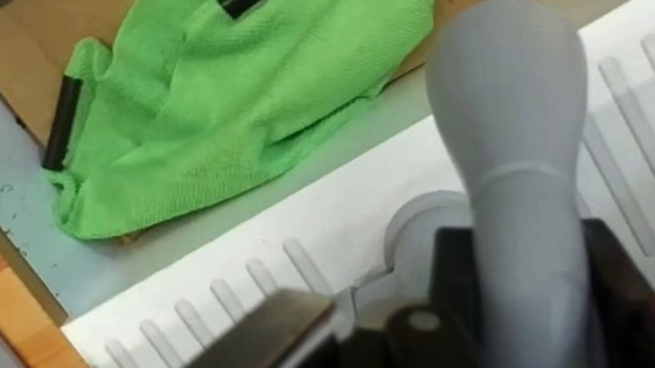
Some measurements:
The camera sees the surface at [355, 91] at a depth of 386 millimetres.
The nearer to the camera, of the surface at [134, 102] and the surface at [286, 192], is the surface at [286, 192].
In this image, the depth of the surface at [96, 313] is roughly 371 millimetres.
In the real scene, the surface at [217, 60] and the surface at [134, 102] are separated by 48 millimetres, point to point.
